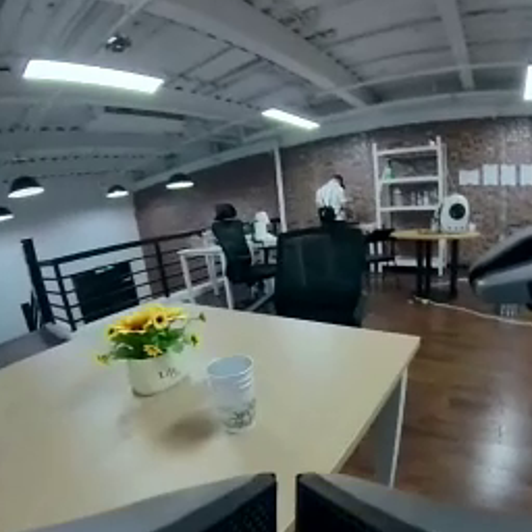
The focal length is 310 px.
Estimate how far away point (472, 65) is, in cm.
236.1
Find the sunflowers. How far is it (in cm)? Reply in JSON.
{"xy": [148, 341], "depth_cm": 58.2}
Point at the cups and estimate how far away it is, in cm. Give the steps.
Location: (231, 391)
Edges: (228, 358), (234, 433)
Apparent span = √((234 - 228)² + (433 - 358)²) = 75 px
Real span ≈ 11.8 cm
Depth = focal length · real span / apparent span = 310 · 11.8 / 75 = 48.8 cm
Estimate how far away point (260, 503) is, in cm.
9.1
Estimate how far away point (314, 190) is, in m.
4.873
